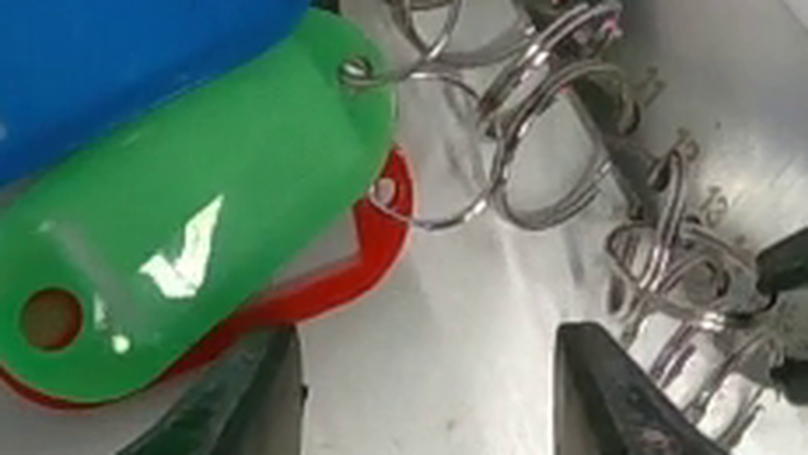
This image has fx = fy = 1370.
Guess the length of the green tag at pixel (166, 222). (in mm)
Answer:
The overall length of the green tag at pixel (166, 222) works out to 48 mm.
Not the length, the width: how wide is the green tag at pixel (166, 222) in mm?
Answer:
Side to side, the width of the green tag at pixel (166, 222) is about 20 mm.
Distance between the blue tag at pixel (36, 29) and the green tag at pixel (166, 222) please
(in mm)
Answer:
The estimated distance from the green tag at pixel (166, 222) to the blue tag at pixel (36, 29) is 22 mm.
